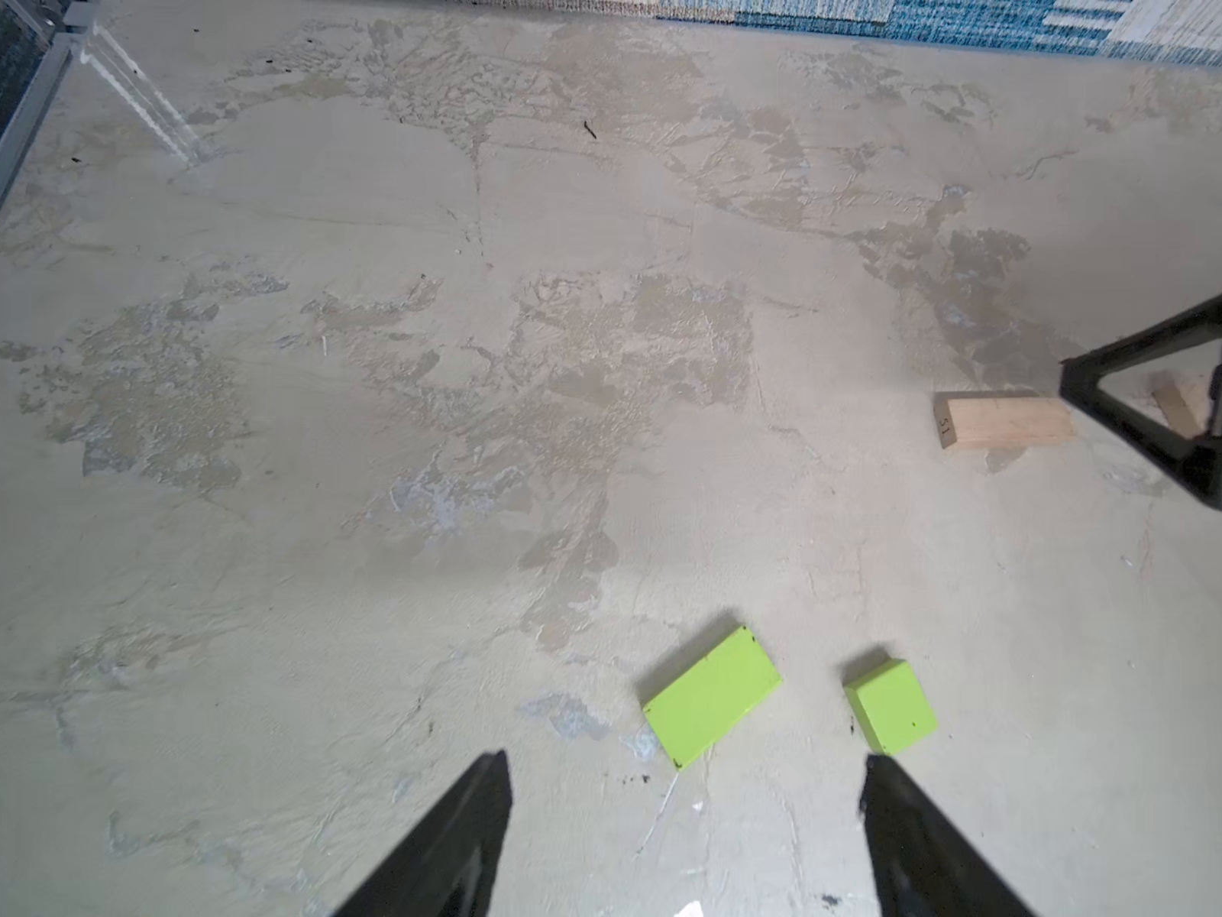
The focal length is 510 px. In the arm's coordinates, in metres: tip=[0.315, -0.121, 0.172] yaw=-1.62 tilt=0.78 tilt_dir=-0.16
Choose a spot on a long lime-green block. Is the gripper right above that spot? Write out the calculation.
Long lime-green block: pixel (723, 685)
Spot straight below the gripper: (647, 667)
Error right in the image ≈ 0.034 m
Error up in the image ≈ -0.007 m
Image right, in the arm's axes = (cos(yaw), sin(yaw)) = (cos(-1.62), sin(-1.62)) = (-0.049, -0.999)
Image up, in the arm's axes = (-sin(yaw), cos(yaw)) = (0.999, -0.049)
Move = error right × image right + error up × image up = 0.034 × (-0.049, -0.999) + (-0.007) × (0.999, -0.049) = (-0.009, -0.034) m
Target = tip + move = (0.315, -0.121) + (-0.009, -0.034) = (0.306, -0.155) m
Length of the move = √((-0.009)² + (-0.034)²) = 0.035 m
Lined up (within 0.02 m)? 0.035 ≥ 0.02, so no
